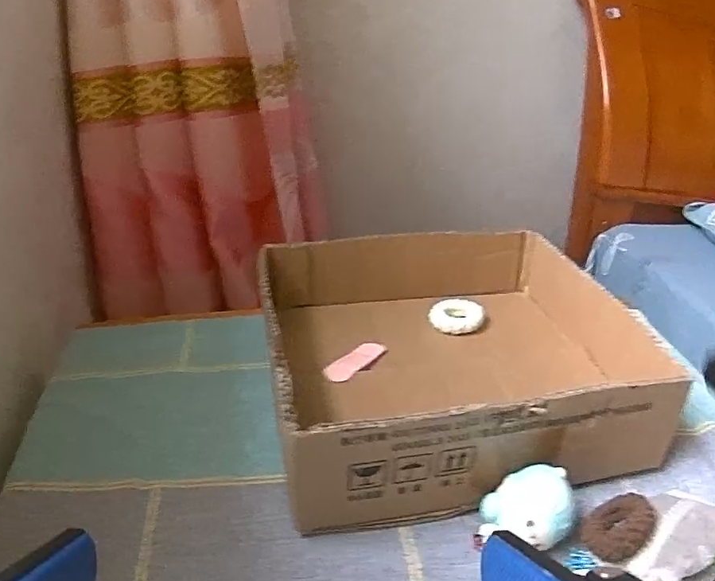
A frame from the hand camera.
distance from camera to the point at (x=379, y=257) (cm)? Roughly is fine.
51 cm
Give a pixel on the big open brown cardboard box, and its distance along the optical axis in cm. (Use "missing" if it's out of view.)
(x=479, y=473), 31 cm
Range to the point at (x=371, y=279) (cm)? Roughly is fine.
52 cm
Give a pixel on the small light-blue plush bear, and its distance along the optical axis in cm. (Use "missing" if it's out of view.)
(x=531, y=503), 28 cm
